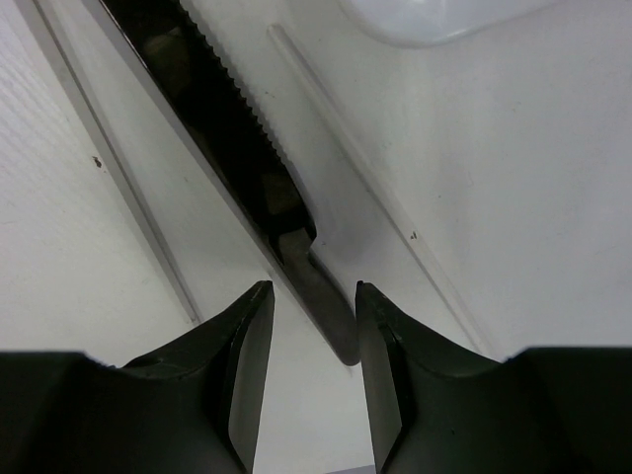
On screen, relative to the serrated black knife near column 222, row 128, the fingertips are lower.
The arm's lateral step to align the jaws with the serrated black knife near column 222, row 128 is 2.5 centimeters left.
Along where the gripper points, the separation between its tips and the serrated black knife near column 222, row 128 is 1.2 centimeters.
